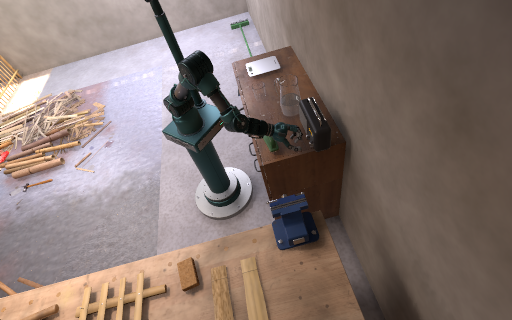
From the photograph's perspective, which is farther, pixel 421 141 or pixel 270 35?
pixel 270 35

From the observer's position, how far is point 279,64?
1.898 meters

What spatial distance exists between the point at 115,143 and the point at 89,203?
28.56 inches

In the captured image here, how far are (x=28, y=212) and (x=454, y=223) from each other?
323.0 cm

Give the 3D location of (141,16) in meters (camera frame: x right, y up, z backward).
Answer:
(-1.687, 2.114, -4.079)

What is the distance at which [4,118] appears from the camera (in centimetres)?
363.1

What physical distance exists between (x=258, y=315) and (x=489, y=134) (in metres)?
0.841

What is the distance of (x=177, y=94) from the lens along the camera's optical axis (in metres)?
1.361

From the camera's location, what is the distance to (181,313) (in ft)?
3.314

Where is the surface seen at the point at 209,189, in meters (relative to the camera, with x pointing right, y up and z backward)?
(-0.366, -0.232, -2.177)

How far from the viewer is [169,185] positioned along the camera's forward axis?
8.068 ft

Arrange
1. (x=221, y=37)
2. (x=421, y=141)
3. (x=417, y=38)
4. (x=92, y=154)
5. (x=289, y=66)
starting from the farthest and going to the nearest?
(x=221, y=37), (x=92, y=154), (x=289, y=66), (x=421, y=141), (x=417, y=38)

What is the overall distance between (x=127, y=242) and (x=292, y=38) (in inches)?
77.58

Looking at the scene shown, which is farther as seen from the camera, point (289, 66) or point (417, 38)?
point (289, 66)

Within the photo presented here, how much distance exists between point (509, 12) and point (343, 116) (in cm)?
89.1

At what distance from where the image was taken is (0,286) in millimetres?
2108

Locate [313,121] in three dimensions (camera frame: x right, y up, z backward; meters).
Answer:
(0.269, 0.180, -1.293)

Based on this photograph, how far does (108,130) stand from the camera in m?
3.113

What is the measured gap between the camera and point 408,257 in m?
1.042

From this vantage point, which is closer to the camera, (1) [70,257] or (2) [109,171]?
(1) [70,257]

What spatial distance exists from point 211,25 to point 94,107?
82.89 inches

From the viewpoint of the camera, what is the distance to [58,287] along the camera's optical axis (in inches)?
45.78

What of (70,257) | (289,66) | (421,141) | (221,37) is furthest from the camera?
(221,37)
